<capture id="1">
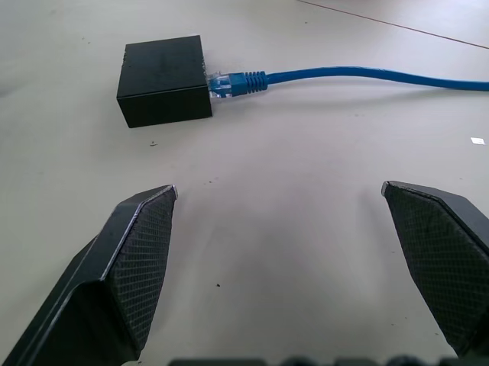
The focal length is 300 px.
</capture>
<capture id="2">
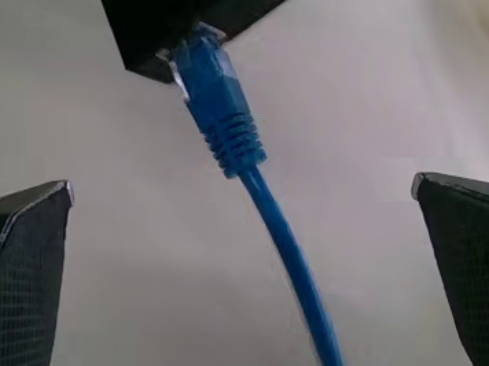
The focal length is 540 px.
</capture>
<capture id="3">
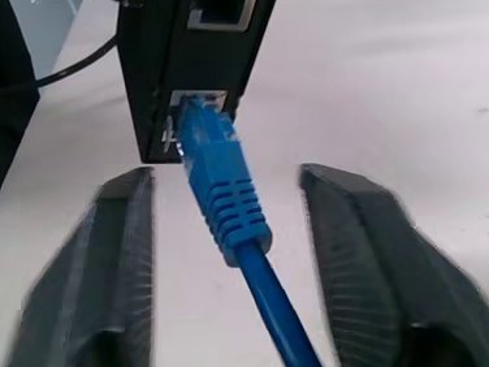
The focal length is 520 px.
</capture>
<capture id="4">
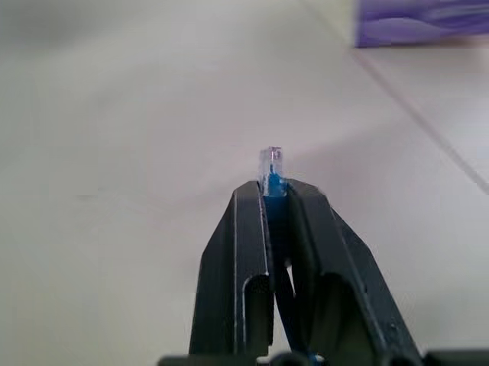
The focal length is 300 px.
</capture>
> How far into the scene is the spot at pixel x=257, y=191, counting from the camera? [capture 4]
8.4cm
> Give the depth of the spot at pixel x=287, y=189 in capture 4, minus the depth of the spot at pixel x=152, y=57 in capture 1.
-6.8cm
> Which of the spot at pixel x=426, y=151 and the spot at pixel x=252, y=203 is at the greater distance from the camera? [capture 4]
the spot at pixel x=426, y=151
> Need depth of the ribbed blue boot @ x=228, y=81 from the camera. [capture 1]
15.0cm
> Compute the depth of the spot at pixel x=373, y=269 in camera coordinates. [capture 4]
6.2cm
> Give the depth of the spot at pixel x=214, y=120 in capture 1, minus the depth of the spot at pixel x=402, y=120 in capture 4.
-3.2cm
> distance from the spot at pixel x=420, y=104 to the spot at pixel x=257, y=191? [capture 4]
15.8cm
